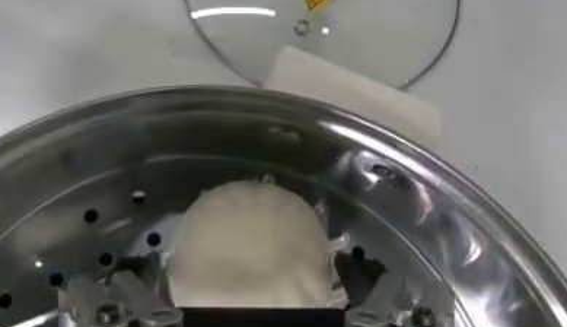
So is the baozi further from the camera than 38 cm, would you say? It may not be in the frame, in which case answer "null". no
